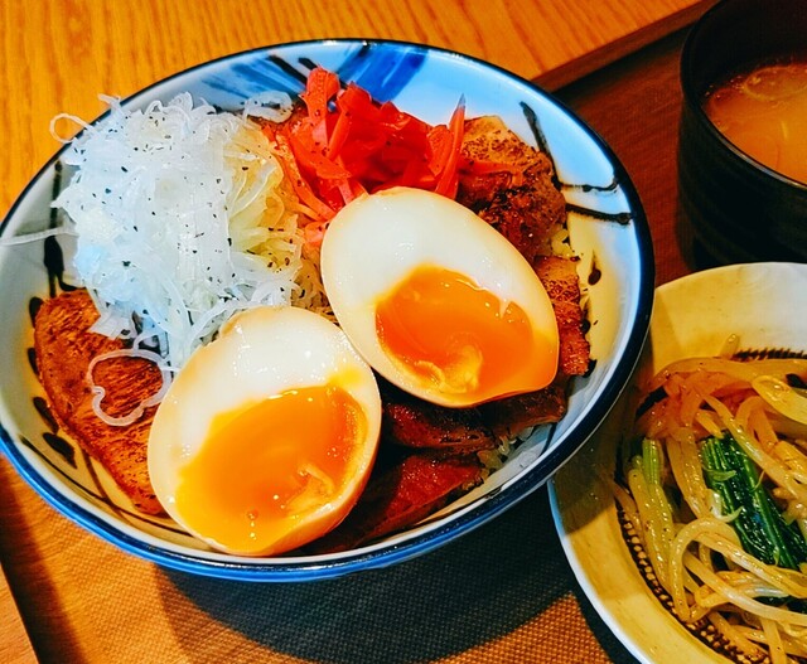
From the lens, the soft boiled egg half near column 265, row 434 is about 25.1 centimetres away.
The segment joining the spot at column 768, row 534 and the soft boiled egg half near column 265, row 434 has a length of 11.0 centimetres.
In camera coordinates, the egg yolk near column 270, row 466 has a depth of 24.8 centimetres.
